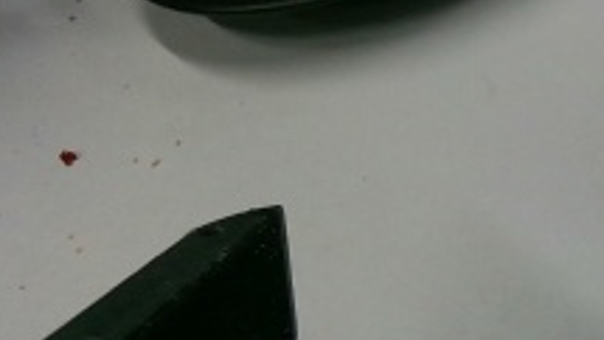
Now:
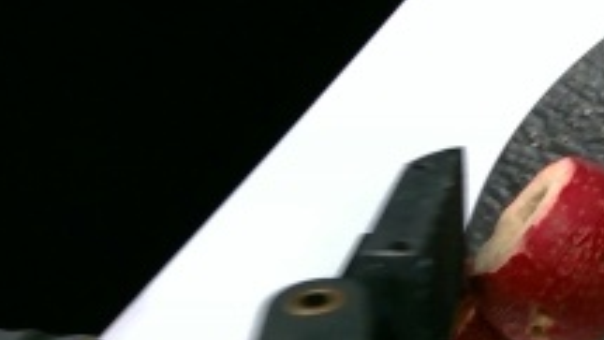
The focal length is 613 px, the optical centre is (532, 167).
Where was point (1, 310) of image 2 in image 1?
out of view
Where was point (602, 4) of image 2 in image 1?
out of view
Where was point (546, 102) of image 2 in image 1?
out of view
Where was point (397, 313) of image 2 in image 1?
on the gripper
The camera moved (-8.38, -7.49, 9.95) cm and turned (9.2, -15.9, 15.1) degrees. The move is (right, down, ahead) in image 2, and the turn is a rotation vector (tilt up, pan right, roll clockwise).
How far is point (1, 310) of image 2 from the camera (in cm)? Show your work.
In image 1: out of view, so can't triangulate
Depth ≈ 86.3 cm
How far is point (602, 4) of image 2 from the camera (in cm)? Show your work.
In image 1: out of view, so can't triangulate
Depth ≈ 33.3 cm
